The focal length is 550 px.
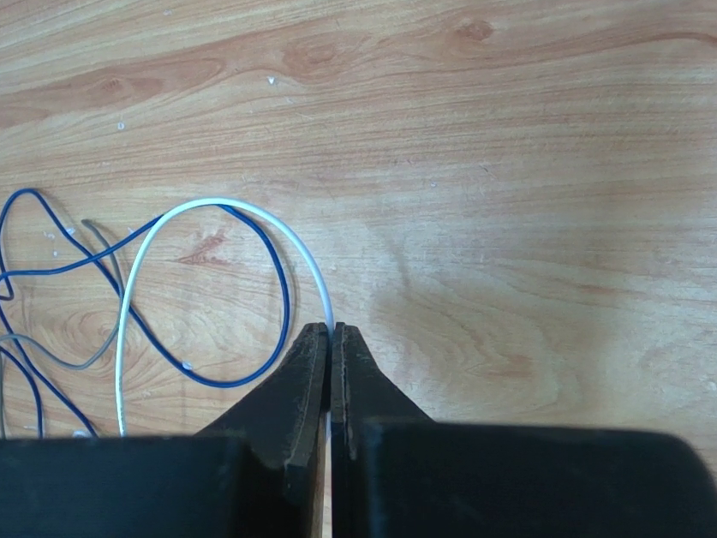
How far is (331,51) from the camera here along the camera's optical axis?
0.538ft

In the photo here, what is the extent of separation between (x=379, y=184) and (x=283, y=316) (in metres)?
0.055

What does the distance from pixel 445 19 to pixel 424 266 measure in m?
0.067

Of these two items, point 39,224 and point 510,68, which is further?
point 39,224

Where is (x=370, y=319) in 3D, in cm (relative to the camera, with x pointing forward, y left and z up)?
(16.9, -0.3, -1.6)

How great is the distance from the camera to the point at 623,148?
13.5cm

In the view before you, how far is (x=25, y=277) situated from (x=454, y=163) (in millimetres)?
200

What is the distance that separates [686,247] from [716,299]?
14 mm

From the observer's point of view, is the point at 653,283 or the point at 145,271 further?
the point at 145,271

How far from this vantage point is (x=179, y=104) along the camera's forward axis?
190 millimetres

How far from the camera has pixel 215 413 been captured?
0.659 feet

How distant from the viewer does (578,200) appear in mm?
141

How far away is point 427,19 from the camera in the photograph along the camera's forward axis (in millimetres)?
151

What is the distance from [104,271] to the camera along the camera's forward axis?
0.707 ft

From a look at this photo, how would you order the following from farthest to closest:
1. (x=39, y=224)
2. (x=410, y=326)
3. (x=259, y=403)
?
1. (x=39, y=224)
2. (x=410, y=326)
3. (x=259, y=403)

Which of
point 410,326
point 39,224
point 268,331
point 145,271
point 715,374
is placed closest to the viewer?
point 715,374

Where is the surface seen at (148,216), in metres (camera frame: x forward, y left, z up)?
(0.203, 0.079, 0.020)

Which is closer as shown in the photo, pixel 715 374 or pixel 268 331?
pixel 715 374

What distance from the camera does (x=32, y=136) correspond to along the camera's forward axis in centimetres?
22.6

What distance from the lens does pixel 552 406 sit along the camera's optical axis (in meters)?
0.150

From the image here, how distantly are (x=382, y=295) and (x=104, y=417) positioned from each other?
14.3 centimetres

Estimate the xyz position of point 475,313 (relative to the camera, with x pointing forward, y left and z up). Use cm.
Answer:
(15.6, -3.2, -1.3)

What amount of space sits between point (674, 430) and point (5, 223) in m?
0.267
